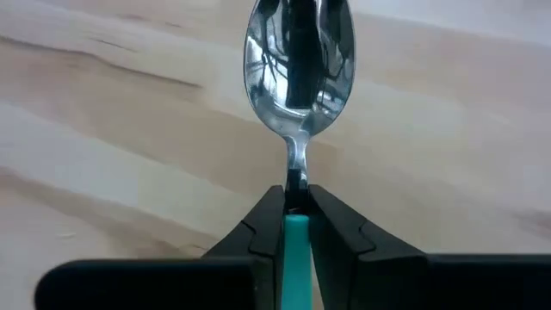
In the real scene, the point at x=462, y=142 and the point at x=491, y=173 are separated by 2.2 centimeters, point to point.
In the real scene, the point at x=362, y=32 and the point at x=366, y=114 are separated by 5.6 centimeters, point to point.
In the real scene, the point at x=410, y=111 and the point at x=100, y=86 are separated by 22.0 centimeters, point to point.
The estimated depth of the point at x=100, y=86 from the camera is 21.2 centimeters.
The distance between the camera and the point at x=410, y=111 comes out to 17.0 centimeters.
From where the picture was taken, the point at x=366, y=114 is about 17.4 centimeters away.
In camera coordinates, the point at x=491, y=173 has a depth of 15.7 centimeters.
